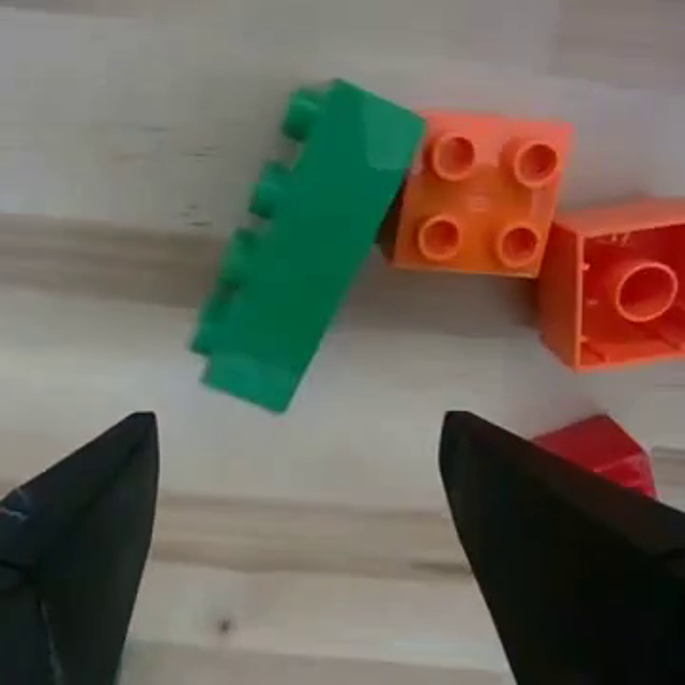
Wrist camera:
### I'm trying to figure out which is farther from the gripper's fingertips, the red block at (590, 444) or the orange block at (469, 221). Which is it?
red block

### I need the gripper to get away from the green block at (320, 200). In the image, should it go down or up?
down

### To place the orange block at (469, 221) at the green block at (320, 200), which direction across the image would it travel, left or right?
left

